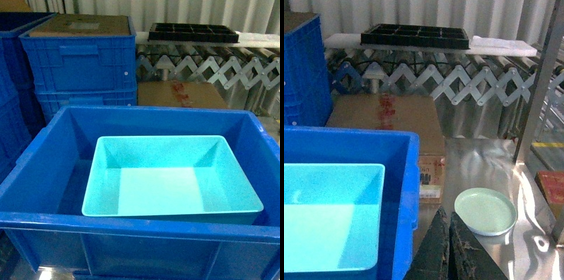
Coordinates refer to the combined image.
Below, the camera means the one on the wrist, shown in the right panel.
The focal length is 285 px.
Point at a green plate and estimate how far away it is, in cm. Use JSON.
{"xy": [485, 211], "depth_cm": 88.4}
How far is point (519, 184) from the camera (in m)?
1.003
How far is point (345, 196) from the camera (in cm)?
59.9
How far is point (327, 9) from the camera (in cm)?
164.9
